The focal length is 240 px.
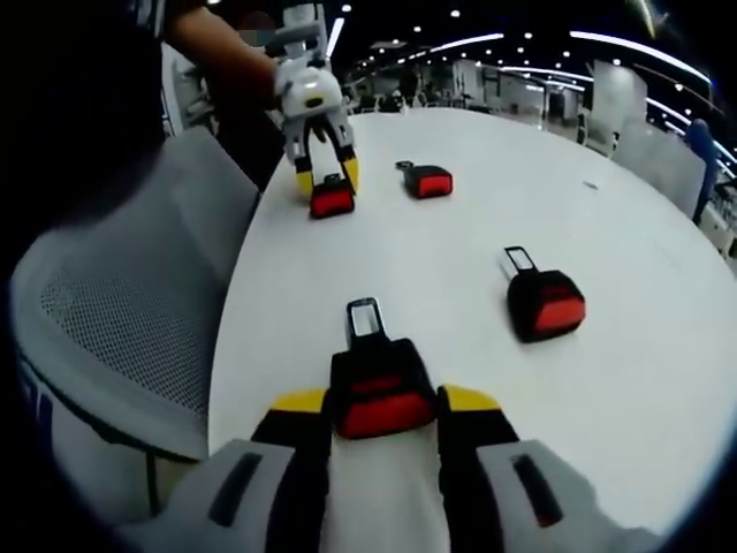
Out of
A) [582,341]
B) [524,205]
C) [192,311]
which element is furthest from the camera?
[524,205]

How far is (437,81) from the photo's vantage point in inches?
158.25

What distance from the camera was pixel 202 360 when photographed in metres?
0.160

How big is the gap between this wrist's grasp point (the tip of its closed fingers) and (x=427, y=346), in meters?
0.043

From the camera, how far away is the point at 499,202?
27.3 cm

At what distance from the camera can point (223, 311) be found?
0.629 feet

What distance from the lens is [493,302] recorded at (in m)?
0.166

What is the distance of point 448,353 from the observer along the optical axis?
14.3 centimetres

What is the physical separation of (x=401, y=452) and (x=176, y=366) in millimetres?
171

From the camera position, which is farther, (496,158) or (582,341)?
(496,158)

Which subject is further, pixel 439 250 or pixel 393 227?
pixel 393 227

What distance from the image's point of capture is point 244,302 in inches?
7.76

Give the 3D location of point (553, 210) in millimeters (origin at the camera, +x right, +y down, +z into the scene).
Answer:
(237, -98, 254)

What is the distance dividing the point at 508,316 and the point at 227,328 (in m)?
0.223

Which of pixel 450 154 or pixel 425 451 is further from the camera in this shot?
pixel 450 154

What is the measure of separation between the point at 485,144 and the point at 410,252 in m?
0.498

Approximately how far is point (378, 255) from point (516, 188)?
254 mm

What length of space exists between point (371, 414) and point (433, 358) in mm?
56

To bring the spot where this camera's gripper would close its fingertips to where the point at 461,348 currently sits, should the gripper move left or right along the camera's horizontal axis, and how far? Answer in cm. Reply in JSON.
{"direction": "right", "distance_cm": 4.9}

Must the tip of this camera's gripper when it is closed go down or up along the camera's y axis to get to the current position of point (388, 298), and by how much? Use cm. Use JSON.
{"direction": "up", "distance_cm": 5.0}

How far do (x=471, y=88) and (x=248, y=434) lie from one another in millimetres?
6227

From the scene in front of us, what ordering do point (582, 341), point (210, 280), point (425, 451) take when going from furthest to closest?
point (210, 280) > point (582, 341) > point (425, 451)

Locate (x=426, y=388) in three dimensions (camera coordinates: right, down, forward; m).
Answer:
(0.024, 0.050, 0.107)

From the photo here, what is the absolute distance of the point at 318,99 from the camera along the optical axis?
8.96 inches

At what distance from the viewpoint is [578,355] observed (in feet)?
0.396

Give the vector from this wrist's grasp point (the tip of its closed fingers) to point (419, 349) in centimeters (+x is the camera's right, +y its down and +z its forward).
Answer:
(2.3, -2.0, 2.2)

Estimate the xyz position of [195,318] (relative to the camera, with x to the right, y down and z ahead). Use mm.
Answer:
(-168, 33, 178)
